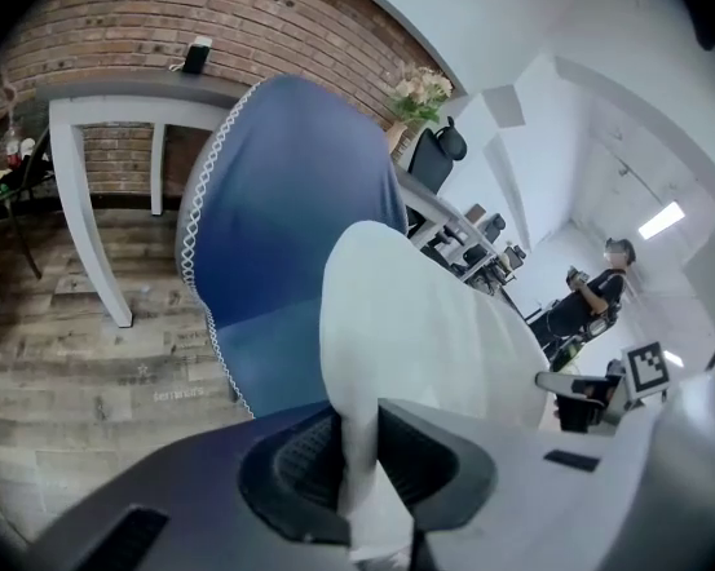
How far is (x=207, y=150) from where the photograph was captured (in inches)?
5.15

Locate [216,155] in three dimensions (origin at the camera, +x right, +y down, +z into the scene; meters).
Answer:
(-0.125, -0.119, 0.136)

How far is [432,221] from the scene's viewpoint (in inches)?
30.53

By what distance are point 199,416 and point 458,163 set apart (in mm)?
1998

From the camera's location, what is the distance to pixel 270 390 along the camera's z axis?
0.297 meters

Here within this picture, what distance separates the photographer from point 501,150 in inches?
53.85

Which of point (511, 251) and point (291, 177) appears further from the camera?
point (511, 251)

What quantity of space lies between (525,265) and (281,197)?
5.346 metres

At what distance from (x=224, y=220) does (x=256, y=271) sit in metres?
0.112

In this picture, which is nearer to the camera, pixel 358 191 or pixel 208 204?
pixel 208 204

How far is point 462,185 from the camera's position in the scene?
172.6cm

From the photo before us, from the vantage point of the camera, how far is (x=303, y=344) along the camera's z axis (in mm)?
403

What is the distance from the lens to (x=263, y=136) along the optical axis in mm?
175

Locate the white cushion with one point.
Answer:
(416,330)

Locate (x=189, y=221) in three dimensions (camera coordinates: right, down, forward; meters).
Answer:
(-0.137, -0.055, 0.129)

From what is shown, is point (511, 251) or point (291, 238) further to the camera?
point (511, 251)

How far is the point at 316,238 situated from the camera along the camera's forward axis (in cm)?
34.1

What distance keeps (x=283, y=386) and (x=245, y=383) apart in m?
0.071
